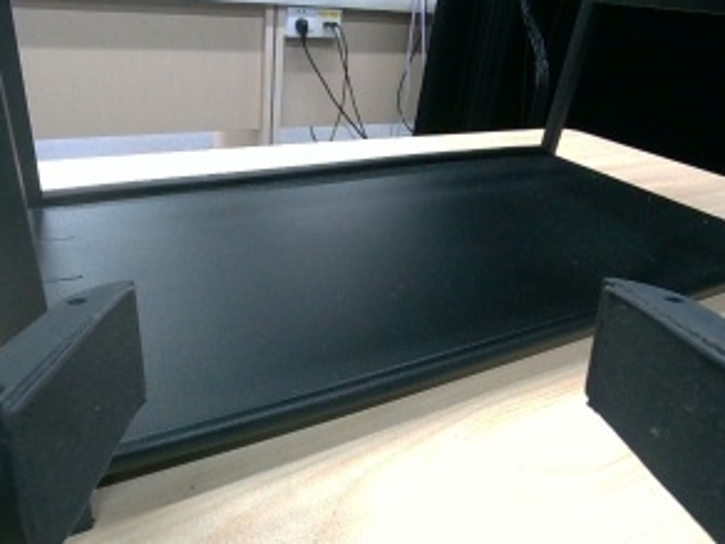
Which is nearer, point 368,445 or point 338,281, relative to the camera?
point 368,445

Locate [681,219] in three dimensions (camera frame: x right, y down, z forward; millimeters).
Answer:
(190, -31, 337)

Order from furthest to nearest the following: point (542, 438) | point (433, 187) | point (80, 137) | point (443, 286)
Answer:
point (80, 137) > point (433, 187) > point (443, 286) > point (542, 438)

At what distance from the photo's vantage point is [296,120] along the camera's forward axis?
5.232 feet

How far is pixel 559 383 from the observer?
0.200 metres

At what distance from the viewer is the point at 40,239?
8.95 inches

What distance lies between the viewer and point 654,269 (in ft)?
0.863

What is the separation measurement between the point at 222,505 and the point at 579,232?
235mm

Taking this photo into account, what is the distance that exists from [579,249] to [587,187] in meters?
0.116

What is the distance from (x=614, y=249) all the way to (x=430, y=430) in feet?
0.535

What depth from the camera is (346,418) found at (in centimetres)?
17.0

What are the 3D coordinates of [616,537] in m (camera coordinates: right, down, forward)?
(0.066, 0.070, 0.146)

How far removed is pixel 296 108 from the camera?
1576 millimetres

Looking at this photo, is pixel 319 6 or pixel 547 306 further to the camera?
pixel 319 6

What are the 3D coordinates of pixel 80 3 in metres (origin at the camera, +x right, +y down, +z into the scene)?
(-0.637, -0.608, 1.155)

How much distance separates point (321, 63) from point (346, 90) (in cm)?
12.4

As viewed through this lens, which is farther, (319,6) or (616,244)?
(319,6)

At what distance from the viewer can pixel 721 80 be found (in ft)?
3.350

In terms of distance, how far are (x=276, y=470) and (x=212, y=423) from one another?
0.073 ft

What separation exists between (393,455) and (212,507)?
5.4cm

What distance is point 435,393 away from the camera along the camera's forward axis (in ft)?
0.614

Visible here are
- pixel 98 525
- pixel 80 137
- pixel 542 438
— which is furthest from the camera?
pixel 80 137

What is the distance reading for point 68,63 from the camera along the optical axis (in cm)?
119.5
